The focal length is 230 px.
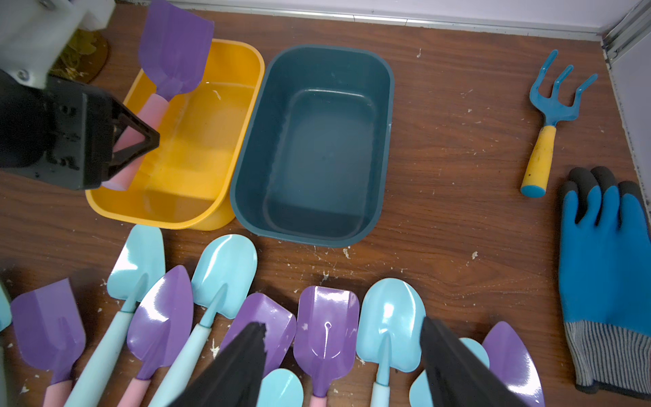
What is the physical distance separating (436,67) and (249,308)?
1.472 feet

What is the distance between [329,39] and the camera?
423 millimetres

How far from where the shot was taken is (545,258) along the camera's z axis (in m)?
0.290

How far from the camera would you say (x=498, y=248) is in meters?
0.295

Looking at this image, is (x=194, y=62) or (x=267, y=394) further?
(x=194, y=62)

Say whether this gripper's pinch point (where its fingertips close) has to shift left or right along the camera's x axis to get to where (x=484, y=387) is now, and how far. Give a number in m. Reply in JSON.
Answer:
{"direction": "right", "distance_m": 0.031}

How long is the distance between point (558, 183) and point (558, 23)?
30.1cm

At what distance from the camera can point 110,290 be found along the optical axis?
28.2 cm

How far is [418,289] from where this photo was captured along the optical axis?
0.284 metres

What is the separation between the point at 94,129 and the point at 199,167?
0.181 metres

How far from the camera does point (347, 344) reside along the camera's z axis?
10.00 inches

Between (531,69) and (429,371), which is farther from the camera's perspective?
(531,69)

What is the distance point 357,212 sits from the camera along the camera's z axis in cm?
30.8

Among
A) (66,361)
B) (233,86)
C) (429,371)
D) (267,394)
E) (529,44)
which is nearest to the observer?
(429,371)

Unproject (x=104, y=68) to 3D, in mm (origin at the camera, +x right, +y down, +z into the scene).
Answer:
(-415, -229, 413)

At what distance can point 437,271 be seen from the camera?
11.37 inches

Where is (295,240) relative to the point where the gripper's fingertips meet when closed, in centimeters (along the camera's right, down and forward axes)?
(-4.3, -1.6, 13.8)

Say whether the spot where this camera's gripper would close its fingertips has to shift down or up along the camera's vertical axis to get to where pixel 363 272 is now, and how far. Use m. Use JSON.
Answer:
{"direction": "down", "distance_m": 0.029}

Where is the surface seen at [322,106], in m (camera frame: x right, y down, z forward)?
(-0.018, -0.143, 0.359)

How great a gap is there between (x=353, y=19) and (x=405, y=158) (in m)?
0.293

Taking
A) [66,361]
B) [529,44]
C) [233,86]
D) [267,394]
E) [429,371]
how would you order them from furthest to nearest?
[529,44], [233,86], [66,361], [267,394], [429,371]

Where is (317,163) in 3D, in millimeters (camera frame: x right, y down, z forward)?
(-24, -54, 330)

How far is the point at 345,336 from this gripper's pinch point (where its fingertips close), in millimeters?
183

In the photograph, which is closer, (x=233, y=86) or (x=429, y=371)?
(x=429, y=371)

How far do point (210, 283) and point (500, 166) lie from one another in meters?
0.422

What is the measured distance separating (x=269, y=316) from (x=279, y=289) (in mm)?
34

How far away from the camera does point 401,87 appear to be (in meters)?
0.378
